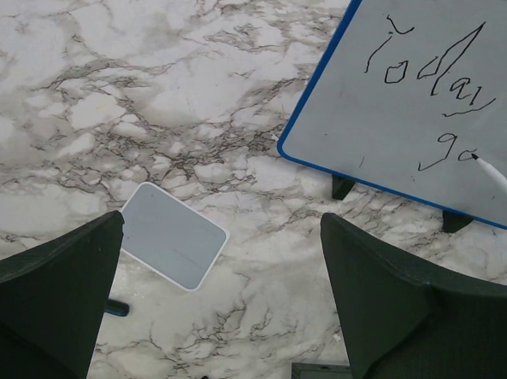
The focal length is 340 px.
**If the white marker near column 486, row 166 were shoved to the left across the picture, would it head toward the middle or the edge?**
the middle

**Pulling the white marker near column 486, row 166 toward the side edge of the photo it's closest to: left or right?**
right

